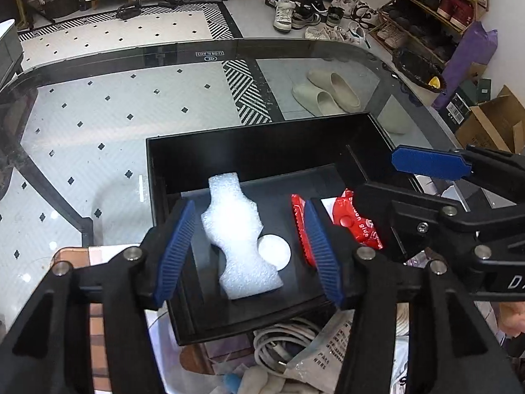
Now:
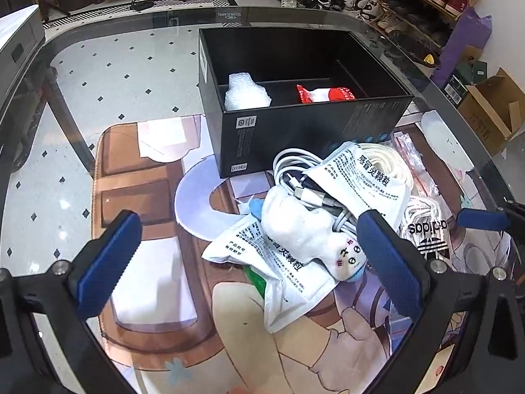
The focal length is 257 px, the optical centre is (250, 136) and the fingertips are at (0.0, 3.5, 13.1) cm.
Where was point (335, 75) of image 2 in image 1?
[341, 161]
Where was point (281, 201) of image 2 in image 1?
[258, 392]
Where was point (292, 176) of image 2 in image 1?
[276, 344]
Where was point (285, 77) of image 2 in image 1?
[282, 171]
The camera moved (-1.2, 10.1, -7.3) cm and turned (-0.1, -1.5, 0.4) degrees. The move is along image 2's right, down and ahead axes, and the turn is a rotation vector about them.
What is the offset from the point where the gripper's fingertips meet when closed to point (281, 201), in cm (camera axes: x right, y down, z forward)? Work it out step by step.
Match in image 1: (258, 392)
Lens distortion: too large to triangulate
Depth: about 15.9 cm
Right of the camera = (x - centre x) * depth / focal length = (281 - 250) * 15.9 / 257 = 1.9 cm
Down from the camera = (y - centre y) * depth / focal length = (201 - 136) * 15.9 / 257 = 4.0 cm
Offset = (right, down, depth) - fingertips = (1.9, 4.0, 15.9) - (0.0, 3.5, 13.1) = (1.9, 0.5, 2.8) cm
Between the fingers? no
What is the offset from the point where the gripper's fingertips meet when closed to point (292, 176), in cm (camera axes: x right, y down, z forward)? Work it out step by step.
Match in image 1: (276, 344)
Lens distortion: too large to triangulate
Depth: about 19.7 cm
Right of the camera = (x - centre x) * depth / focal length = (292 - 250) * 19.7 / 257 = 3.2 cm
Down from the camera = (y - centre y) * depth / focal length = (176 - 136) * 19.7 / 257 = 3.1 cm
Offset = (right, down, depth) - fingertips = (3.2, 3.1, 19.7) - (0.0, 3.5, 13.1) = (3.2, -0.4, 6.6) cm
Between the fingers? no
